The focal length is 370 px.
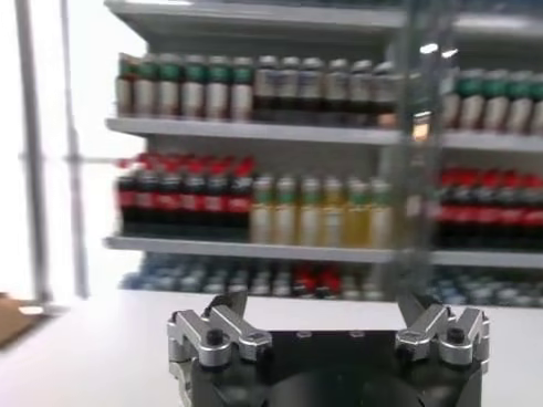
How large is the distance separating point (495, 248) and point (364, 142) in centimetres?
54.0

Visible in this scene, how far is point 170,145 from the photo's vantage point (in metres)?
1.46

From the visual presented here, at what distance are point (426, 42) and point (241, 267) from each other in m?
0.93

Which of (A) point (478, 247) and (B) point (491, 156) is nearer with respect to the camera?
(A) point (478, 247)

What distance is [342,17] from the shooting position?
1075mm

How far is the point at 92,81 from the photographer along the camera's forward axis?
67.58 inches

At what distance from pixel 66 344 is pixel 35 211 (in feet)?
5.61

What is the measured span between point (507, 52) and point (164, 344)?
1.43 m

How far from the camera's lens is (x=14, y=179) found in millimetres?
1918

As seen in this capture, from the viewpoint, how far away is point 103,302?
1.833 ft

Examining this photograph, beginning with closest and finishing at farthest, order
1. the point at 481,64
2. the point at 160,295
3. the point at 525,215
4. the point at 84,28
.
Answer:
1. the point at 160,295
2. the point at 525,215
3. the point at 481,64
4. the point at 84,28

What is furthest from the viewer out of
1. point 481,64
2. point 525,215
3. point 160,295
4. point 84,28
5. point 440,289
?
point 84,28

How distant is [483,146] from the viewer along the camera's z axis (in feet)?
3.42

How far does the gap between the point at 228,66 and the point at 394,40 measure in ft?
1.77

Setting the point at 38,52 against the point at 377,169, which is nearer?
the point at 377,169

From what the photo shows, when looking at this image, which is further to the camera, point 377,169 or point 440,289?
point 377,169

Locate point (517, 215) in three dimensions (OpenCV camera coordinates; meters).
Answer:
(0.757, 0.036, 1.061)

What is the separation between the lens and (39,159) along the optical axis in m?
1.85

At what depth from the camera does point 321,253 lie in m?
1.10

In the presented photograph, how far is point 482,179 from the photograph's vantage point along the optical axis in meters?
1.10

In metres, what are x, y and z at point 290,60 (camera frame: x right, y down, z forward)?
(0.059, -0.433, 1.109)

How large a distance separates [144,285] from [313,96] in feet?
2.61

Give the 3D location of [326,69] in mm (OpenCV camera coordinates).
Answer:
(175, -420, 1137)
